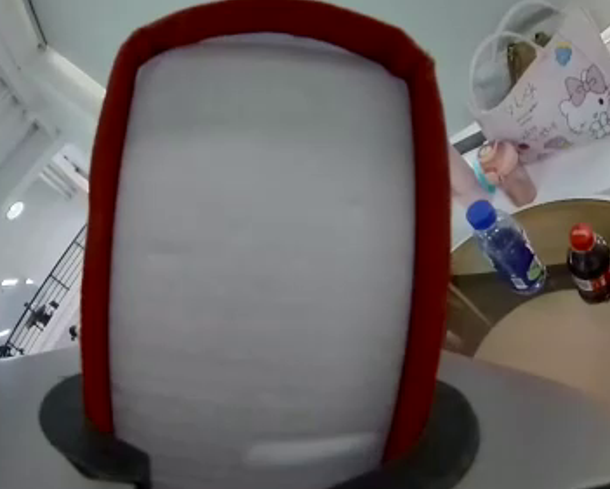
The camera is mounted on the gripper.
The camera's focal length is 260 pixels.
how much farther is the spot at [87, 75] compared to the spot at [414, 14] ~52.6 cm
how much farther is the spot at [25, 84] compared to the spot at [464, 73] ~41.0 cm
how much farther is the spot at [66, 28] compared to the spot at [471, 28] ~24.2 cm
